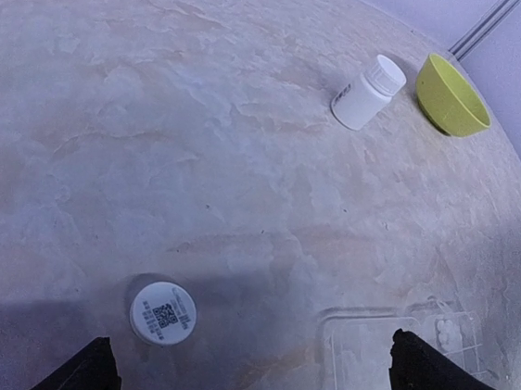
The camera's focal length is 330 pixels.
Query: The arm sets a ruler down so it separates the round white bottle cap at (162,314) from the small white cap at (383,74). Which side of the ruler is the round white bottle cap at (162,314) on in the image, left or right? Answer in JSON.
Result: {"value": "left"}
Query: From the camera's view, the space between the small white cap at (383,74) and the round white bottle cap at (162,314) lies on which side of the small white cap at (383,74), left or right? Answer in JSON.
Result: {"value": "left"}
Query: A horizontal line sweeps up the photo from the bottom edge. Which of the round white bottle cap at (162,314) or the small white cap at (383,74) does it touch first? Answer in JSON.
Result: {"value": "the round white bottle cap"}
